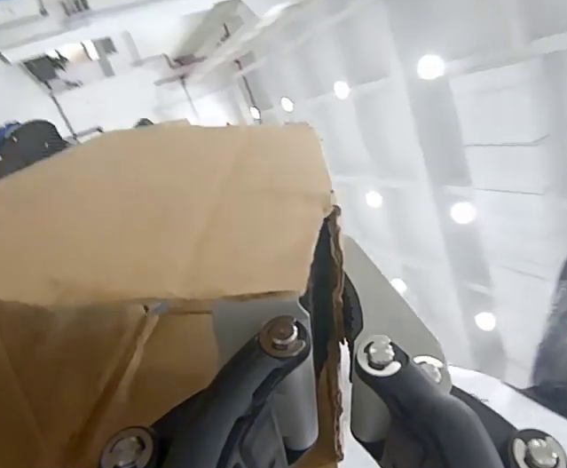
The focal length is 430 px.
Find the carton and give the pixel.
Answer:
(45, 261)

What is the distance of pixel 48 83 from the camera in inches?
272.18

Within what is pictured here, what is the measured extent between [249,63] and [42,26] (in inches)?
134.64

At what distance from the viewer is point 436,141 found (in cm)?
537.8

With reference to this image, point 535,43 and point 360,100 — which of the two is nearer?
point 535,43

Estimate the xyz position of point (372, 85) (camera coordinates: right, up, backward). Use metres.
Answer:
(1.253, 2.099, -5.942)

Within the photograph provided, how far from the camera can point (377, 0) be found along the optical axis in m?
5.465

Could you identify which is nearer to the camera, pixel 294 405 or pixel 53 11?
pixel 294 405

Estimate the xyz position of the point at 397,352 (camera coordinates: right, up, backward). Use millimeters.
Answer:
(24, -25, -87)

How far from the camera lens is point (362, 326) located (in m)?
0.096

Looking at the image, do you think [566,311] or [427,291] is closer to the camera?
[566,311]

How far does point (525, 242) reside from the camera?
4741mm

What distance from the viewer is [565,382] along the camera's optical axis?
468mm

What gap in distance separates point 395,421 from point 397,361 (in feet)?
0.038

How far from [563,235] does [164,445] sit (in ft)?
17.521

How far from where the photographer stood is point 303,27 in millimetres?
6826

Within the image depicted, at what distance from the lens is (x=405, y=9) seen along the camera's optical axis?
5.171 metres

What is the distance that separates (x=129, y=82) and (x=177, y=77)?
0.832 metres
